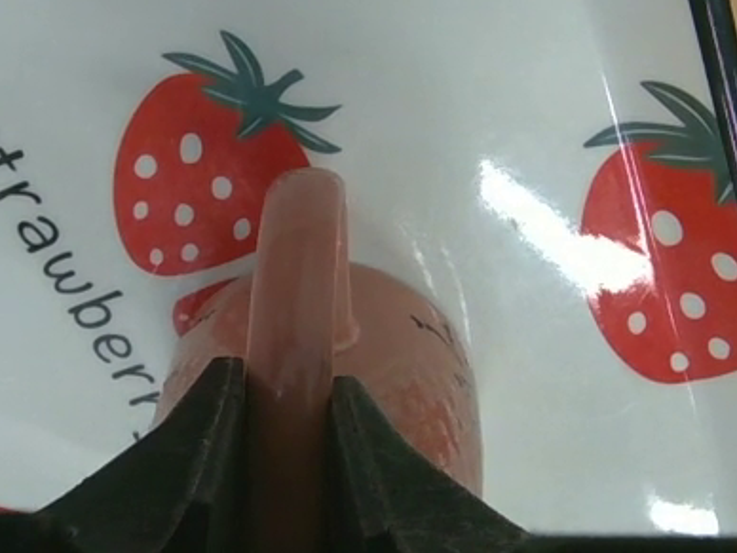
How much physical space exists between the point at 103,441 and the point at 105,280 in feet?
0.183

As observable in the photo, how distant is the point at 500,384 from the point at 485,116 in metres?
0.074

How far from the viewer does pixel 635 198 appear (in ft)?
0.640

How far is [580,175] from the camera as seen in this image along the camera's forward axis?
193 millimetres

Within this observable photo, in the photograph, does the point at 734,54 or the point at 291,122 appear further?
the point at 291,122

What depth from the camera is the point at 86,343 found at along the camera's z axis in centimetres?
22.0

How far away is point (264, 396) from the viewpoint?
13.2 centimetres

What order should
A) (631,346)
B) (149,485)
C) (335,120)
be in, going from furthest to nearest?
(631,346), (335,120), (149,485)

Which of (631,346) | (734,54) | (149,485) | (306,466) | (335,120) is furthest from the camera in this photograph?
(631,346)

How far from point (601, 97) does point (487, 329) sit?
64 mm

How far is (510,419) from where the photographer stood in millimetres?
228

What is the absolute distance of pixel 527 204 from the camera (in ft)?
0.645

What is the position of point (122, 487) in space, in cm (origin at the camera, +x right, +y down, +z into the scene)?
(-2.6, 2.2, 8.5)

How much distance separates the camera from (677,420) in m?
0.226

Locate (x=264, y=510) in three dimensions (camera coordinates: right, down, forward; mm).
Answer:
(-16, 36, 124)

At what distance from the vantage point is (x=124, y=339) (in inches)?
8.64

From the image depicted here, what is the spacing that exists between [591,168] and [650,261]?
2.9 centimetres

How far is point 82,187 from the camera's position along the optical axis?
197mm

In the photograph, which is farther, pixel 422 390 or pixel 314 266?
pixel 422 390

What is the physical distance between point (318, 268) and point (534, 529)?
0.466ft

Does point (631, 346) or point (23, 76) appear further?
point (631, 346)

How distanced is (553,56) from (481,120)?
2.0 cm

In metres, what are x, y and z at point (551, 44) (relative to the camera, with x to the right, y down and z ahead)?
(0.038, -0.049, 0.179)
